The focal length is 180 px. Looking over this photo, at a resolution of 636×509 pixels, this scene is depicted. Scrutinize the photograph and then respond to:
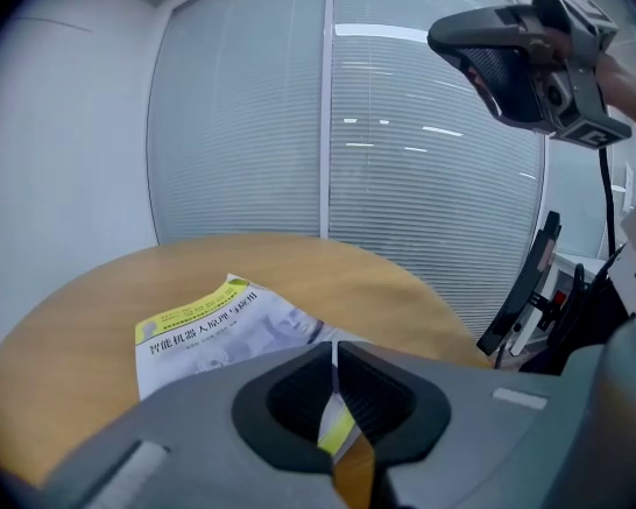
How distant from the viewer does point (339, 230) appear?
2.364ft

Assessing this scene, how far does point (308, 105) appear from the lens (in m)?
0.59

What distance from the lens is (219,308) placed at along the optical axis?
23.8cm

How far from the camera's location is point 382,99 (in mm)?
527

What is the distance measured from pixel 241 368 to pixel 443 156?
843 mm

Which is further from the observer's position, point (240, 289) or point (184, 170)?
point (184, 170)

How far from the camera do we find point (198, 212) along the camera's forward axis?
32.47 inches

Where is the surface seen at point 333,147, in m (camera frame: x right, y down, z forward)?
(0.055, -0.418, 0.624)

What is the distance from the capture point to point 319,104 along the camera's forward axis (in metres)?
0.58

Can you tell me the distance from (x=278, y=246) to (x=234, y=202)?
0.40 metres

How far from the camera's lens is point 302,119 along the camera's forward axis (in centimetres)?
61.3

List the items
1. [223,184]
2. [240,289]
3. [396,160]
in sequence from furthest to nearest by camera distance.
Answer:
[223,184] → [396,160] → [240,289]

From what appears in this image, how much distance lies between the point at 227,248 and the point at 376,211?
1.856 feet

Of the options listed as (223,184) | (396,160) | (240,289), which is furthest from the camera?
(223,184)

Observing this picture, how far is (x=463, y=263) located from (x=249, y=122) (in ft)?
3.75

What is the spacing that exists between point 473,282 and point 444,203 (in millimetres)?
432

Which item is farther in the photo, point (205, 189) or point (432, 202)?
point (205, 189)

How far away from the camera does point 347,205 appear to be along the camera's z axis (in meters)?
0.69

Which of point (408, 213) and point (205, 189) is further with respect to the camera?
point (205, 189)

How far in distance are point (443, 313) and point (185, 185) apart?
1.16 m

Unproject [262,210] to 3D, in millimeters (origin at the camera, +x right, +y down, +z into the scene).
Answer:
(-248, -197, 763)

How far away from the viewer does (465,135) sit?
1.637ft

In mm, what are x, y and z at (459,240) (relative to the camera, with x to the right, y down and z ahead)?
(616, -65, 632)
